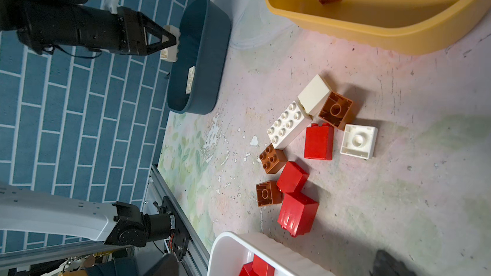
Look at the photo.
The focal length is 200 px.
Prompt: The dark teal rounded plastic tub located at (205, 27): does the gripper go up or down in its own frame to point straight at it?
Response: up

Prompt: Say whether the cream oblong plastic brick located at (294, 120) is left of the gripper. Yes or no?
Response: no

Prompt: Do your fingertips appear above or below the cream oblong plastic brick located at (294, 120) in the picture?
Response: below

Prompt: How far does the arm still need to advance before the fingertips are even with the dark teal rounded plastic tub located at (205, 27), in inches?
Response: 15.5in

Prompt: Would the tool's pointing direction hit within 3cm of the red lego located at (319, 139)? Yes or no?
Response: no

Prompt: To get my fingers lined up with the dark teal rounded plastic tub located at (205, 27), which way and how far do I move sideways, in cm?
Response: left 13.2cm

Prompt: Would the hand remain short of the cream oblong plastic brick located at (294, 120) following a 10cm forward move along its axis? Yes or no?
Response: yes

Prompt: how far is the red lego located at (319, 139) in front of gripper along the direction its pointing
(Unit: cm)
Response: 16.2cm

